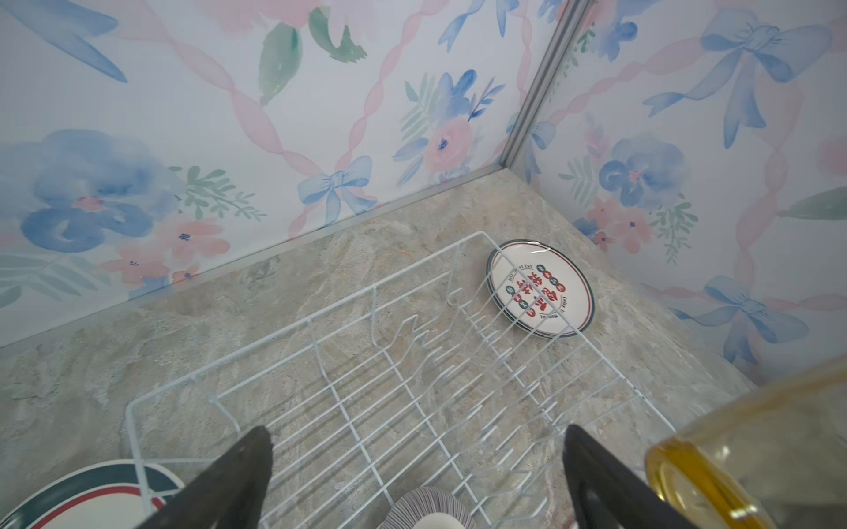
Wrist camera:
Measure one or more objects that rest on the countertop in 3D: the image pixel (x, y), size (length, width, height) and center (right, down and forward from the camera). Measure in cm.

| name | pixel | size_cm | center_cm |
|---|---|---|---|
| white plate with red pattern | [534, 284] | [20.6, 19.2, 11.4] | [21.3, 1.8, 51.9] |

